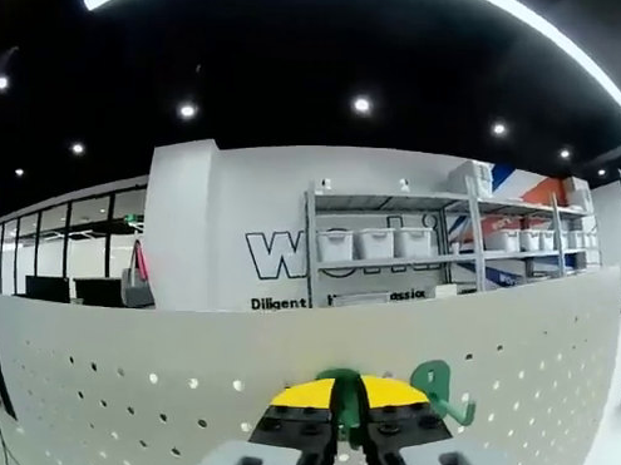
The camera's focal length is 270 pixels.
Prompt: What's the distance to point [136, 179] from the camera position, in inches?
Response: 122 inches.

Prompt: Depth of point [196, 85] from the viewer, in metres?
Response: 2.13 metres.

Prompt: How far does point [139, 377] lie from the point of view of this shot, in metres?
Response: 0.11 metres.

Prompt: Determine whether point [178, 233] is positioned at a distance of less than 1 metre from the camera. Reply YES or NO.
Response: NO.

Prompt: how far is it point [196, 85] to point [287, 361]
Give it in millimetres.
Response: 2754 millimetres.

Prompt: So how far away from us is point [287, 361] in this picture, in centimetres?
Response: 12 centimetres.

